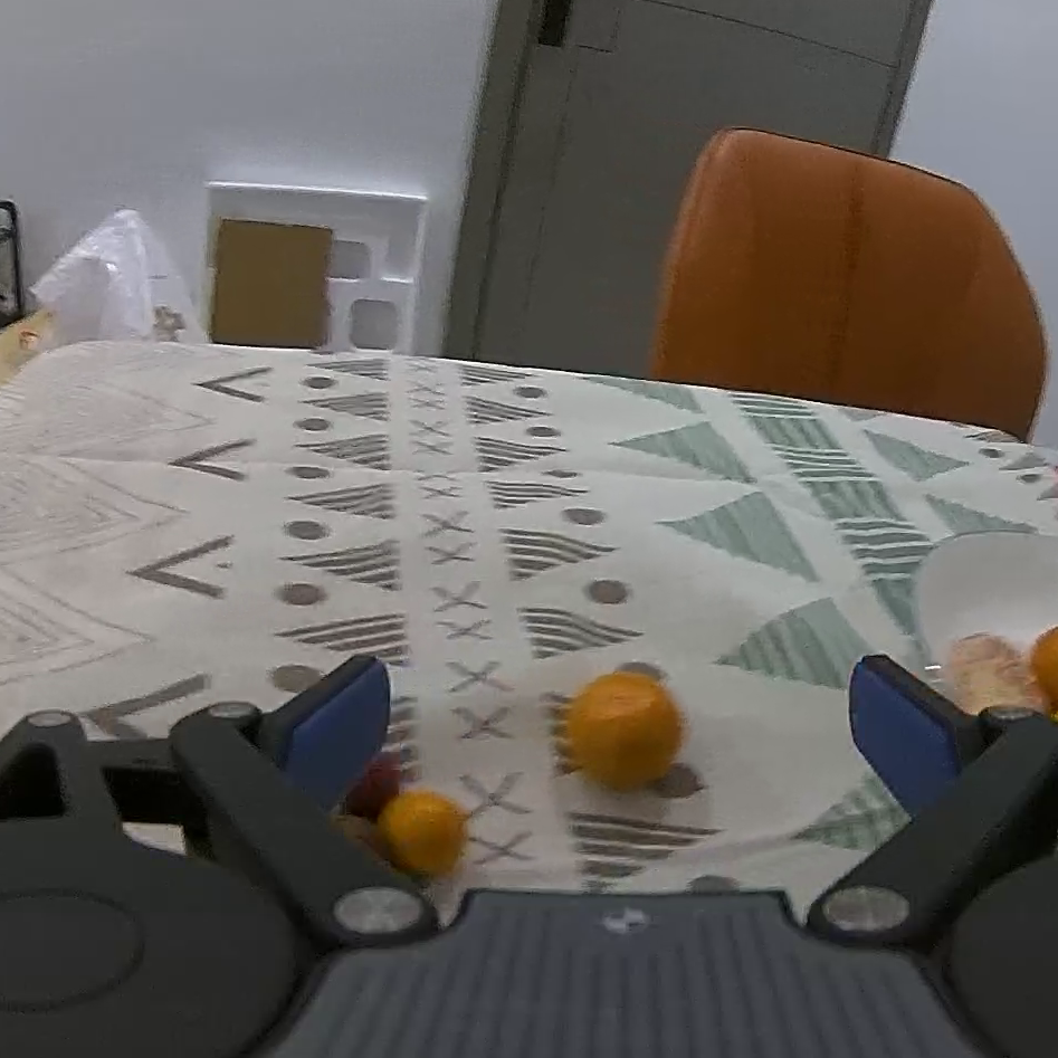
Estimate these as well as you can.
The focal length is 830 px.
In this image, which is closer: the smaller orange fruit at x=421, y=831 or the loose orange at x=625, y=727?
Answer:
The smaller orange fruit is closest.
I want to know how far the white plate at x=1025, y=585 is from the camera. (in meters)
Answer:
Its depth is about 0.374 m.
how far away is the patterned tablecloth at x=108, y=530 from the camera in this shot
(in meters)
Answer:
Roughly 0.302 m from the viewpoint.
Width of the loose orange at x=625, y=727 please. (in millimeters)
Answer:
Approximately 41 mm.
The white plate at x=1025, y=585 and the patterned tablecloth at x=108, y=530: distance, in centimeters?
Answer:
They're about 42.2 cm apart.
